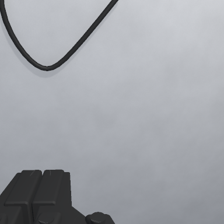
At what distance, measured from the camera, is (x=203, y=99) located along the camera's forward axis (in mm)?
363

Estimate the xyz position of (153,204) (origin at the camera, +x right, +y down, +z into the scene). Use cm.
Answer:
(7.4, 16.4, 44.4)

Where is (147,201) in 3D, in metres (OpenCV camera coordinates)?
(0.061, 0.156, 0.437)

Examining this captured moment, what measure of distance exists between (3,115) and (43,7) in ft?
0.454

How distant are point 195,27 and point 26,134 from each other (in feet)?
0.834

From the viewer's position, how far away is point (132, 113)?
34.7 cm

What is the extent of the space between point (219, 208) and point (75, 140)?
1.089ft

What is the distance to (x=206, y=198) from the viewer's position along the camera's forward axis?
46.8 cm

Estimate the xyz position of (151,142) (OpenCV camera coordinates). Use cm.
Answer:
(5.9, 4.5, 37.7)

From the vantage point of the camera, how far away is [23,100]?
30.2 centimetres

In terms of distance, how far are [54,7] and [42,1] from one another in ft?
0.044

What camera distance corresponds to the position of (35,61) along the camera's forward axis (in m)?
0.280

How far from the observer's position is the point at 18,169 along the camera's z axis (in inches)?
13.65

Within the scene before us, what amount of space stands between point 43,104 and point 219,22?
0.242 m

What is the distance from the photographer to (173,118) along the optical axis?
366 millimetres

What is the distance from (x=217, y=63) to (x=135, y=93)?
118mm

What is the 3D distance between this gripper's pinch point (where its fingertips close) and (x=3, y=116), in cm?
23.0

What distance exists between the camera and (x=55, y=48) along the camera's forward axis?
28.2cm

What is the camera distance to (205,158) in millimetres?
419
